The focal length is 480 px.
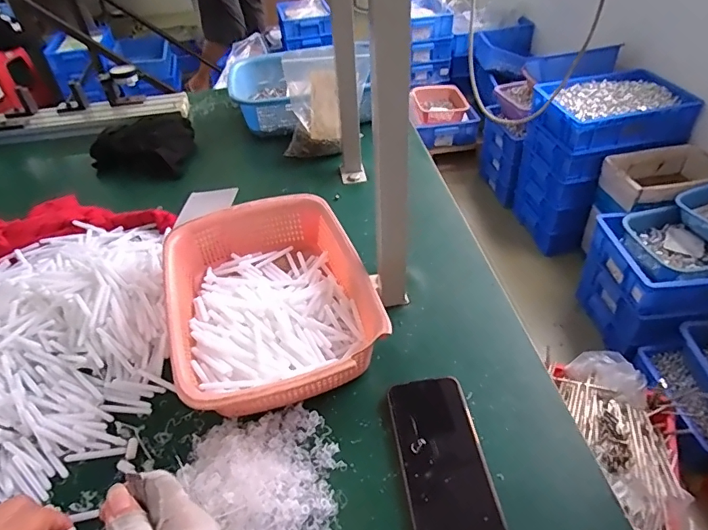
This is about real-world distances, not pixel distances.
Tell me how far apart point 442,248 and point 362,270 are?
6.40 inches

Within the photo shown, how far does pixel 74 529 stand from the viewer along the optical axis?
0.405 m

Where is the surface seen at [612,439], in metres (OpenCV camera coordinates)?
(0.546, 0.368, 1.008)

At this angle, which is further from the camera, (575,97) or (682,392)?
(575,97)

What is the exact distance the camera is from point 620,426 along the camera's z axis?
103.3cm

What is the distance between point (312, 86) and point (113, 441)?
593mm

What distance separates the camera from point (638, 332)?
1.216 metres

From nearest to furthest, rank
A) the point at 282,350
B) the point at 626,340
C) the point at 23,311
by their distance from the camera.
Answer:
the point at 282,350, the point at 23,311, the point at 626,340

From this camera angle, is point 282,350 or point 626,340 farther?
point 626,340

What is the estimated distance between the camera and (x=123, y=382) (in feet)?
1.720

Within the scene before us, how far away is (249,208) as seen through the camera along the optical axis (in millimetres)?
631

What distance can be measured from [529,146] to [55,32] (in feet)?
7.281

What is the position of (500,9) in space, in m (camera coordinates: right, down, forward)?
(0.659, -1.154, 2.154)

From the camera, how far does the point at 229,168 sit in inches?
34.44

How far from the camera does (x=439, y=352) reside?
536mm

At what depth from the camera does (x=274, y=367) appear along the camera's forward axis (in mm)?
478

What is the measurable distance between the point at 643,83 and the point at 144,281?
1.580m

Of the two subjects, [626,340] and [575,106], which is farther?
[575,106]

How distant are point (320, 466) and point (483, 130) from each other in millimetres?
1746

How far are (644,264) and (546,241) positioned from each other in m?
0.395

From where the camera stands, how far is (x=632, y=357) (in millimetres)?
1240

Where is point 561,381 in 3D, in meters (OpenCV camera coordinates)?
(0.491, 0.276, 1.132)

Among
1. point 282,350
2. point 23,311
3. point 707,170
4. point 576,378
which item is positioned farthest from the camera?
point 707,170
